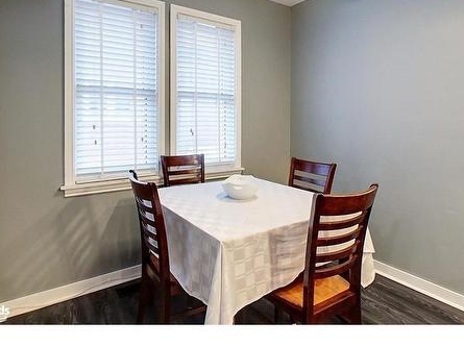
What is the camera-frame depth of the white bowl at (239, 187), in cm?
181.2
